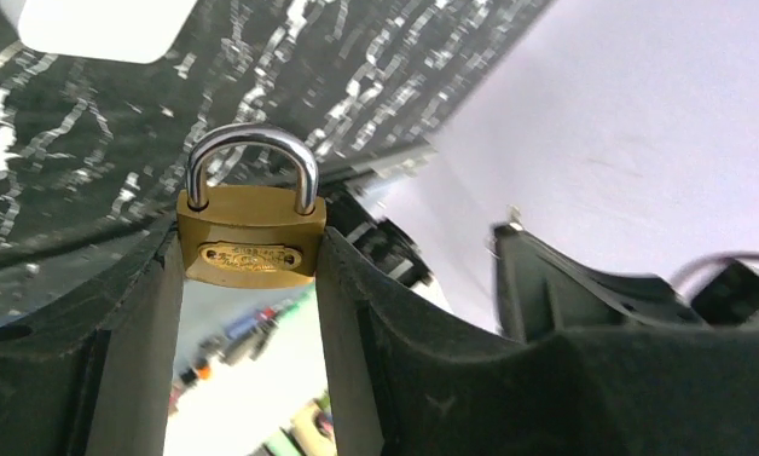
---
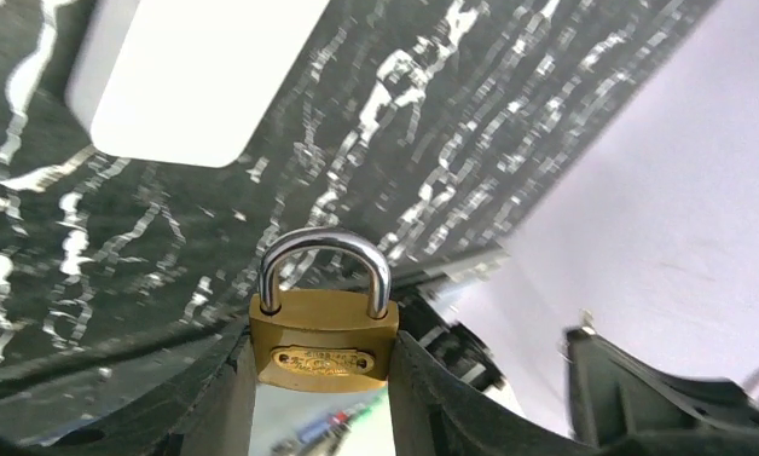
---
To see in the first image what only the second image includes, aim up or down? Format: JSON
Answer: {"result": "up"}
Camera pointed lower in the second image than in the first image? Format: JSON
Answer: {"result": "no"}
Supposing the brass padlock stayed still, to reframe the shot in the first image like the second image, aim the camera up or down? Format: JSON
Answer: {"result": "up"}
